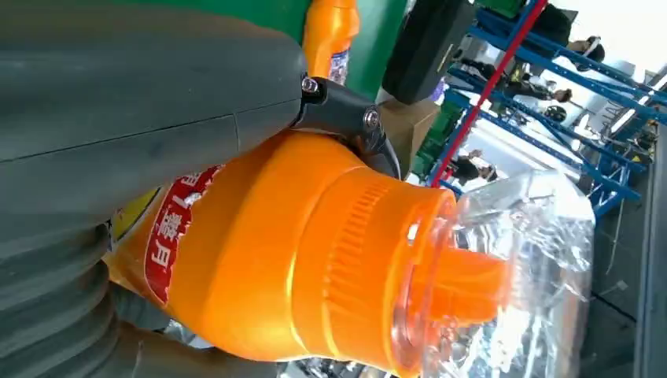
point (x=429, y=107) camera distance (centimeters):
93
point (x=386, y=100) z distance from camera (centimeters):
89
estimated 3D distance, point (x=429, y=107) to point (x=386, y=100) (centimeters):
13
